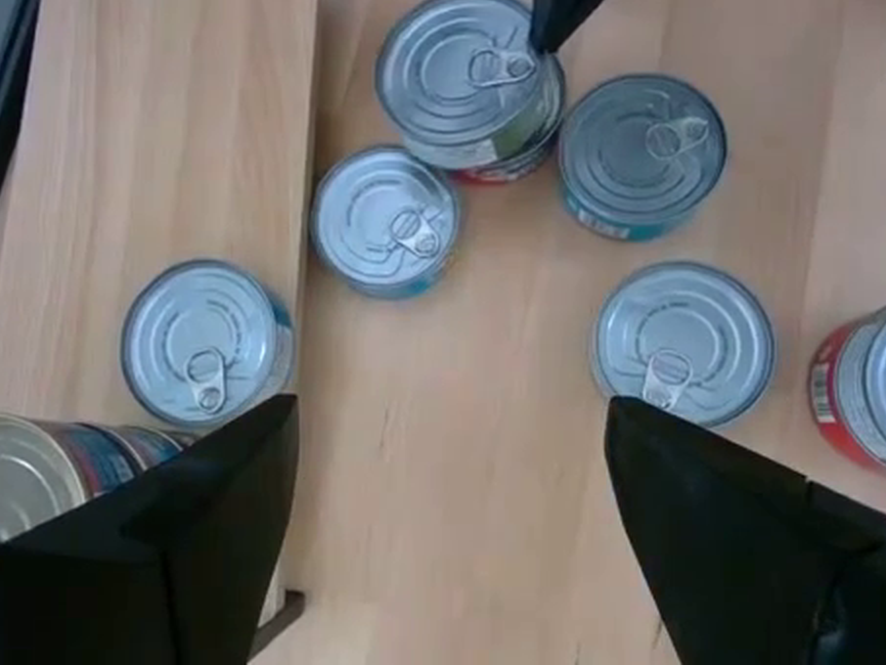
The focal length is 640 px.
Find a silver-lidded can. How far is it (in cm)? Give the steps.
Position in the image: (204, 343)
Endpoints: (127, 384), (277, 300)
Span in pixels = sqrt((277 - 127)^2 + (384 - 300)^2) = 172 px
True span: about 8.8 cm
Depth = focal length * true span / span in pixels = 640 * 8.8 / 172 = 32.7 cm
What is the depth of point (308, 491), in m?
0.370
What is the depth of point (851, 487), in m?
0.316
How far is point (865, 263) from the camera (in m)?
0.333
